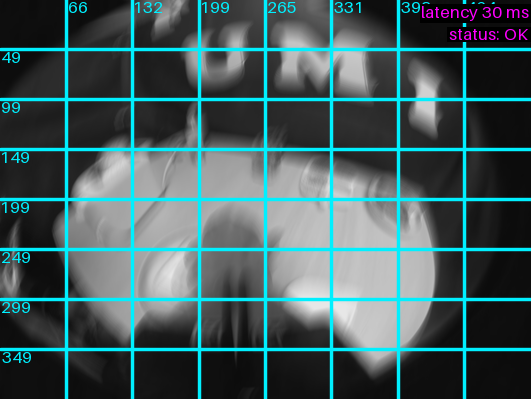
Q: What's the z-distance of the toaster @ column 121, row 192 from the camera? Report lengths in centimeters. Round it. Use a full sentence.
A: The toaster @ column 121, row 192 has a depth from the camera of 29 centimetres.
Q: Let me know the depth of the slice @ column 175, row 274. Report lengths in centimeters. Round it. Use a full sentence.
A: The slice @ column 175, row 274 is at a depth of 24 centimetres.
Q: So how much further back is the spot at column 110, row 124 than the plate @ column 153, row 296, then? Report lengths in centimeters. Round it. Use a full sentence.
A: The spot at column 110, row 124 is more remote from the camera than the plate @ column 153, row 296 by 43 centimetres.
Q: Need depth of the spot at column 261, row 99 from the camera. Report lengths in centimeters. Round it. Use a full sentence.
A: The camera sees the spot at column 261, row 99 at a depth of 60 centimetres.
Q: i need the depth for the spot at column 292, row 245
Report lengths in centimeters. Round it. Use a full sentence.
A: The spot at column 292, row 245 appears at a camera distance of 36 centimetres.
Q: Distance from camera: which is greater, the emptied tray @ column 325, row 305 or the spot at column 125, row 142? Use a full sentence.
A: Between the spot at column 125, row 142 and the emptied tray @ column 325, row 305, the one that lies farther from the camera is the spot at column 125, row 142.
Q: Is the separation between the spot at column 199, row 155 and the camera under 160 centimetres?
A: yes
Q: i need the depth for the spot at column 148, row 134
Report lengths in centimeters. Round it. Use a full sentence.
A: The spot at column 148, row 134 appears at a camera distance of 87 centimetres.
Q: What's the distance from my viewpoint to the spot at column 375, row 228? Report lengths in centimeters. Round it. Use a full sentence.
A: Seen from the camera, the spot at column 375, row 228 lies at a depth of 39 centimetres.
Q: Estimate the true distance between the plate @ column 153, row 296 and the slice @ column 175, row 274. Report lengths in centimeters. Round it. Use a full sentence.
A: Taking depth into account, the plate @ column 153, row 296 and the slice @ column 175, row 274 are 7 centimetres apart.
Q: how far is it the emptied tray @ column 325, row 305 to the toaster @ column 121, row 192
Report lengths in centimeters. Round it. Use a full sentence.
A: The real-world distance between the emptied tray @ column 325, row 305 and the toaster @ column 121, row 192 is approximately 47 centimetres.
